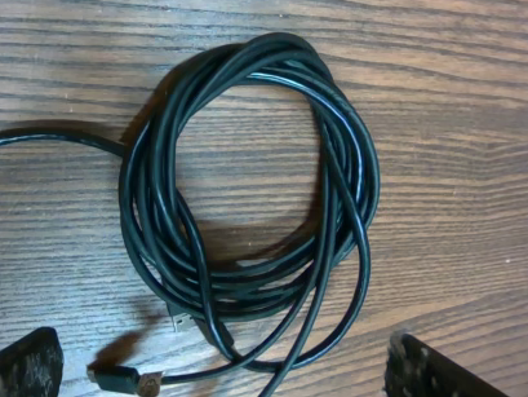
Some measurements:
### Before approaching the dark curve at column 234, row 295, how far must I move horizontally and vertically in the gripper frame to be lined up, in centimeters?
Move 0.3 cm right and 4.0 cm down.

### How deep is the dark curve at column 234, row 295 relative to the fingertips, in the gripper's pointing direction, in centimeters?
That'd be 7.1 cm.

